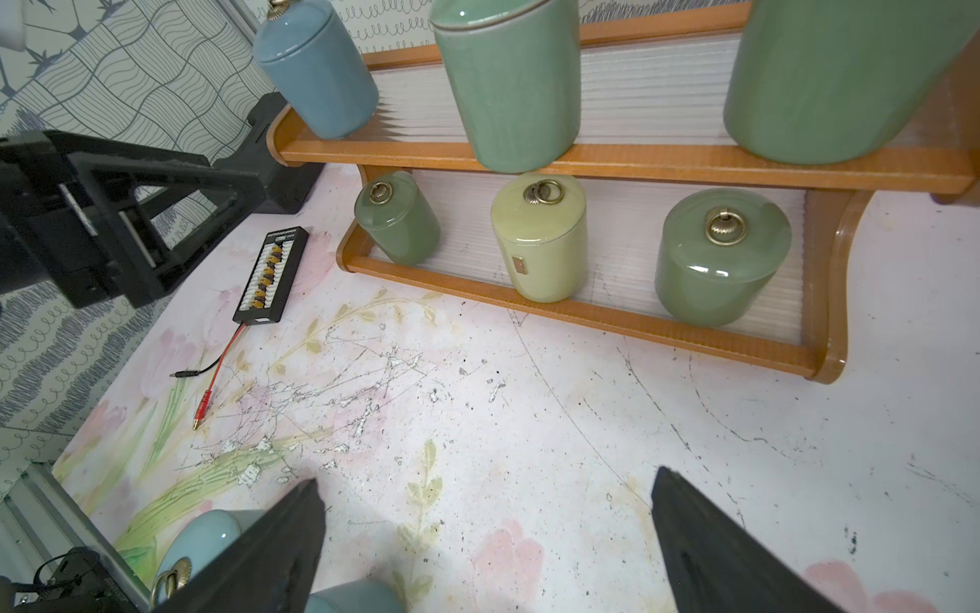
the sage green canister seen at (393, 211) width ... 69 millimeters
